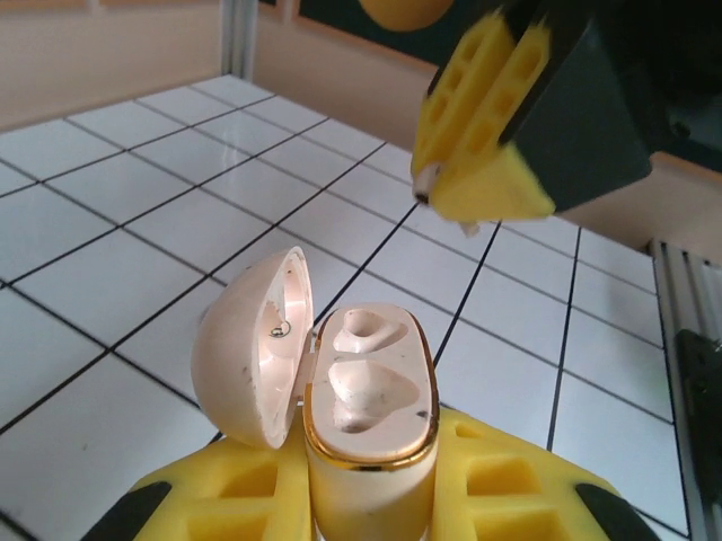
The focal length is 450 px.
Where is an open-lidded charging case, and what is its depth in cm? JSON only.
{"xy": [364, 386], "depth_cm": 8.1}
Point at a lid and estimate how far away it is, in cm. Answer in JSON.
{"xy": [254, 333], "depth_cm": 6.6}
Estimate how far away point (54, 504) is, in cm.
22.9
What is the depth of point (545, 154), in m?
0.132
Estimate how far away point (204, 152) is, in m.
0.529
